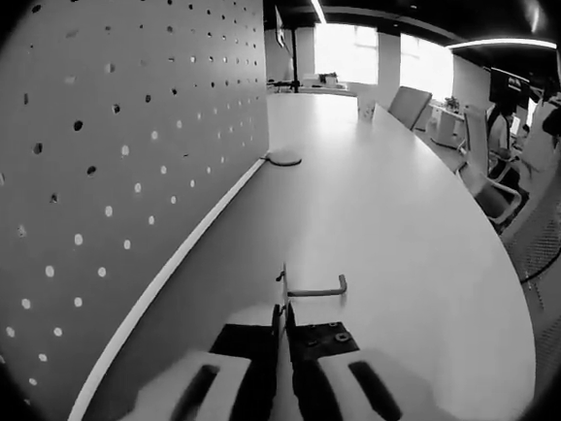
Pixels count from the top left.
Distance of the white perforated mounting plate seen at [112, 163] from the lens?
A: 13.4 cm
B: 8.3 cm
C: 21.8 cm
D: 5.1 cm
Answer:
B
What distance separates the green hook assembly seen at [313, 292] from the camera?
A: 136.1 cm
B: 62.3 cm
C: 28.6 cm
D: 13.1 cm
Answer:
D
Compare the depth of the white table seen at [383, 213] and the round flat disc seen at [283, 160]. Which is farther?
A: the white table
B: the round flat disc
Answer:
B
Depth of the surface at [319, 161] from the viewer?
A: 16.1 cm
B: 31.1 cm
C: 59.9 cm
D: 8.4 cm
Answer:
B
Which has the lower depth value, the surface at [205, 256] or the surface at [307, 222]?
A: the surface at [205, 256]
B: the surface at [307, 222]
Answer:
A
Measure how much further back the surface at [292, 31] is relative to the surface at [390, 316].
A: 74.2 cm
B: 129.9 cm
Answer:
B
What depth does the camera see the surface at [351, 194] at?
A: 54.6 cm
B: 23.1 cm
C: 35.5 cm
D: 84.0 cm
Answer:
B
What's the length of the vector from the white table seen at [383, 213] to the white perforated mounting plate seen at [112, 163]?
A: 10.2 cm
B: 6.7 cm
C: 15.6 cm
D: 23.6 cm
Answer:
D
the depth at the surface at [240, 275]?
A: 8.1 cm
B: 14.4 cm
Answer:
B
